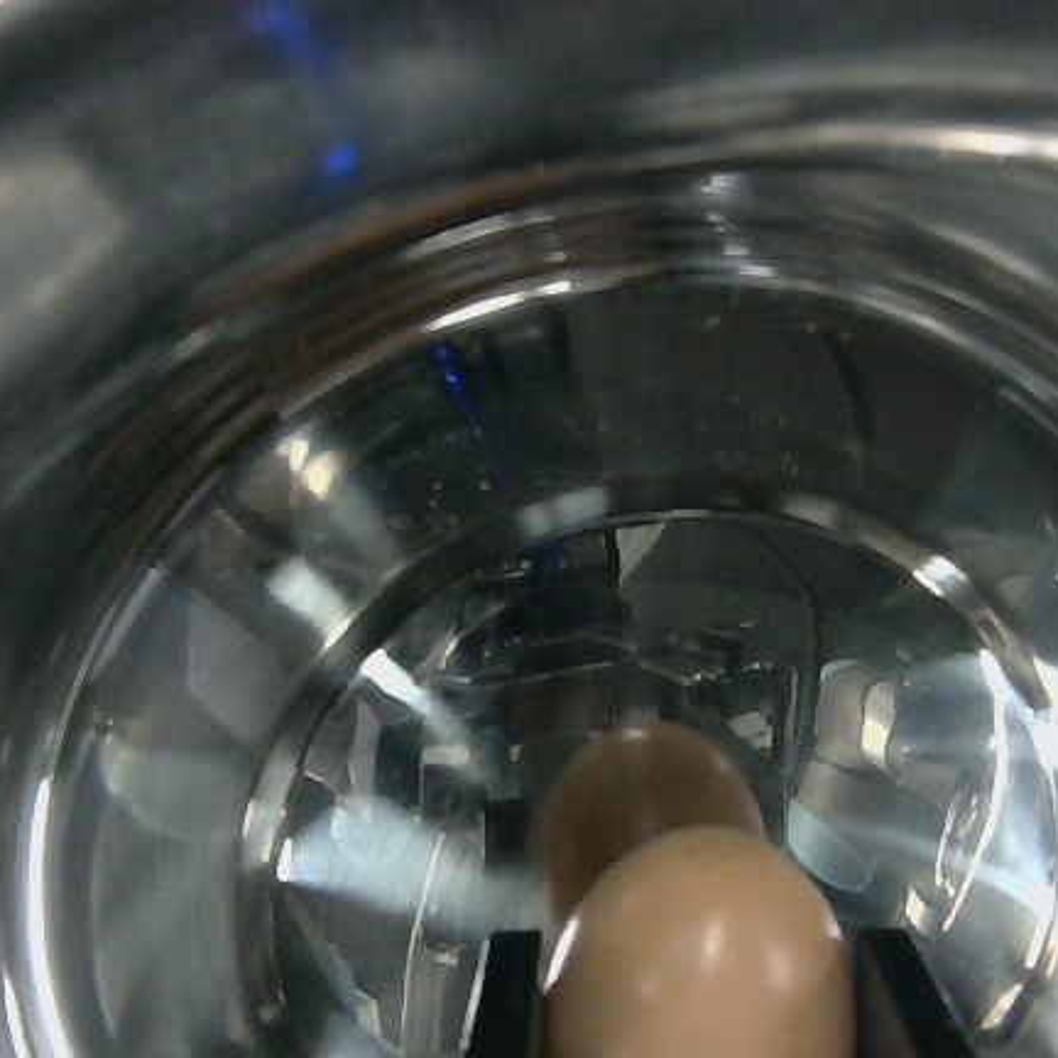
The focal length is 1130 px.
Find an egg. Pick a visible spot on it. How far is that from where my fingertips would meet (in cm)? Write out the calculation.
Where the fingertips would meet: at (696, 998), depth ≈ 16.0 cm
Egg: at (696, 1010), depth ≈ 13.4 cm
Forward = object depth - fingertip depth = 13.4 - 16.0 = -2.6 cm
Right of the fingertips ≈ -0.2 cm
Down from the fingertips ≈ -0.8 cm
Straight-line distance = sqrt(forward^2 + right^2 + down^2) = sqrt((-2.6)^2 + (-0.2)^2 + (-0.8)^2) = 2.7 cm
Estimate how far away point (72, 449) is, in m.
0.126
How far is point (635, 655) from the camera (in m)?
0.176
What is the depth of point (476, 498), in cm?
16.7
